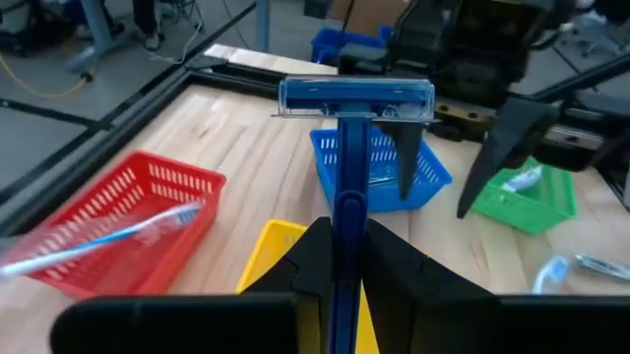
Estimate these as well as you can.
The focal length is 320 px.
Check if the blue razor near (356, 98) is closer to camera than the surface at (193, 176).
Yes.
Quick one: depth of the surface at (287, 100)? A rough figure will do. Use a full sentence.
The range from the camera to the surface at (287, 100) is 8cm.
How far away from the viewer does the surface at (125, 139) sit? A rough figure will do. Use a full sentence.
The surface at (125, 139) has a depth from the camera of 42cm.
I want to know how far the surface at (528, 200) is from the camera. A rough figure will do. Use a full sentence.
From where the picture was taken, the surface at (528, 200) is about 37cm away.
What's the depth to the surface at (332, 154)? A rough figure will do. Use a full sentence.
Measured from the camera, the surface at (332, 154) is 44cm away.
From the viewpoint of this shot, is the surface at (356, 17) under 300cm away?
Yes.
